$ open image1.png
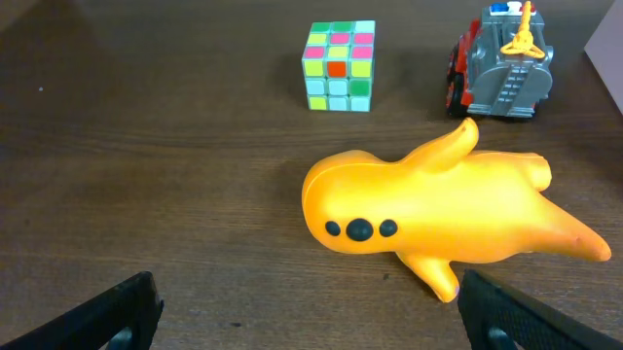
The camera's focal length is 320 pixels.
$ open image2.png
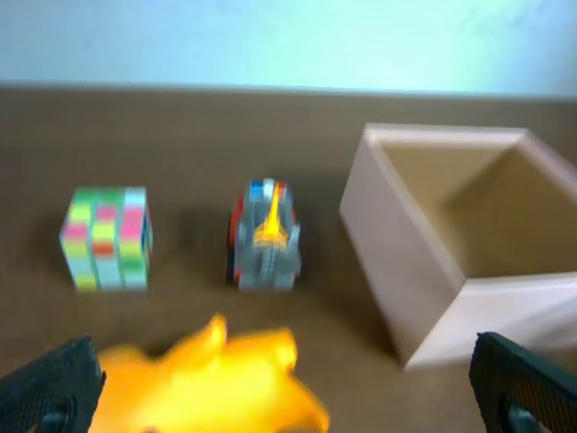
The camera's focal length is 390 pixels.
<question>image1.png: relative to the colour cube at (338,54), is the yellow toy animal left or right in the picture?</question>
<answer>right</answer>
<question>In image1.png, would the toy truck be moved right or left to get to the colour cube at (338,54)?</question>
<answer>left</answer>
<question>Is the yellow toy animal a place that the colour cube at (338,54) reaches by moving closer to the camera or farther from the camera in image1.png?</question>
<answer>closer</answer>
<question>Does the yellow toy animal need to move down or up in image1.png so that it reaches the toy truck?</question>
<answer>up</answer>
